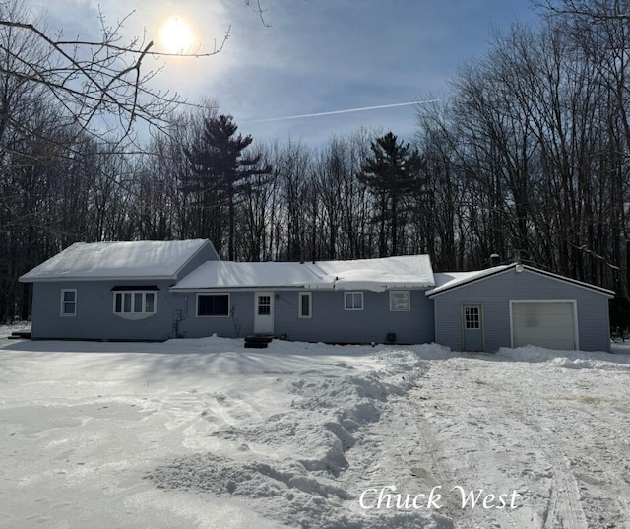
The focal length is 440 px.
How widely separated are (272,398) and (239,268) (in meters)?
14.9

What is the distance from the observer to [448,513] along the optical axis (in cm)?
377

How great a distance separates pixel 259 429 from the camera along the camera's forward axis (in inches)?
227

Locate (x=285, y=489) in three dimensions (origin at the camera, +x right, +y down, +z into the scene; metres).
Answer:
(-0.25, 1.96, 3.86)

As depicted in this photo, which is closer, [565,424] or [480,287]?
[565,424]

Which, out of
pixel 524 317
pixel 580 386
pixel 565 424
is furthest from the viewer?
pixel 524 317

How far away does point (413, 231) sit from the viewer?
1291 inches

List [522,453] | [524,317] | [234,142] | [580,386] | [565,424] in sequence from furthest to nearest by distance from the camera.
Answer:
[234,142] → [524,317] → [580,386] → [565,424] → [522,453]

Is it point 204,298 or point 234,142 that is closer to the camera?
point 204,298

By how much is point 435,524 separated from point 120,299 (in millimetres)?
19774

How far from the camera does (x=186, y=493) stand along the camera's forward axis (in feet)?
12.0

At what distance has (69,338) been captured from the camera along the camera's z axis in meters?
20.7

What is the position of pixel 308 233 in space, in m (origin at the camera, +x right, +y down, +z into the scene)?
(-0.50, -2.38, 34.59)

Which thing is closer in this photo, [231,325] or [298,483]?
[298,483]

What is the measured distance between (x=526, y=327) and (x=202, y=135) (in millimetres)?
23936

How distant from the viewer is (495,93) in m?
26.6

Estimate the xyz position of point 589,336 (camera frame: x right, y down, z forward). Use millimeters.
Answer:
(10253, 2688, 16562)

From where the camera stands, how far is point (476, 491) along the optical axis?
167 inches

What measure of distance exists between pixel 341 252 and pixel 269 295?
14750 millimetres

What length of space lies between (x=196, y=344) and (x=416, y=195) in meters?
20.1

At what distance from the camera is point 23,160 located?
4.75 metres

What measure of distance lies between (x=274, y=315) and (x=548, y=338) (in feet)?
36.5

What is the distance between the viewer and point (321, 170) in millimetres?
35188
